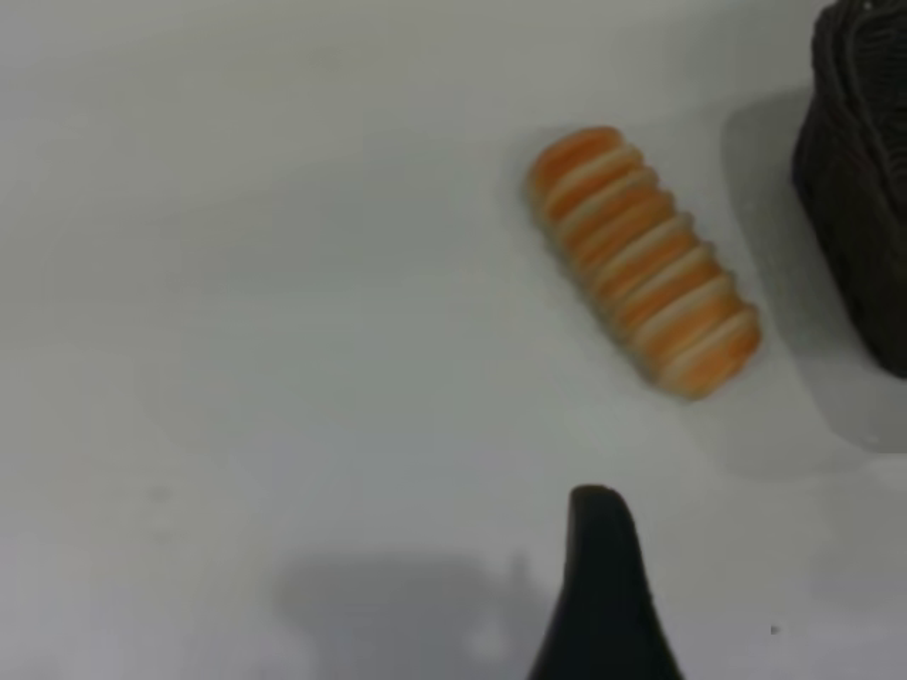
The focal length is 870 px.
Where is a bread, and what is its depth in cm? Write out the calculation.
Location: (645, 279)
Endpoints: (550, 144), (728, 380)
Apparent size = sqrt((728 - 550)^2 + (380 - 144)^2) = 296 px
Actual size ≈ 14.6 cm
Depth = focal length * actual size / apparent size = 870 * 14.6 / 296 = 42.9 cm
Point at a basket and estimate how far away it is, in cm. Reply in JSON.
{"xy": [856, 186], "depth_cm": 38.8}
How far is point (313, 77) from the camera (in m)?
0.481
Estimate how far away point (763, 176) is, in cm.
47.6
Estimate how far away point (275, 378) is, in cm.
43.4
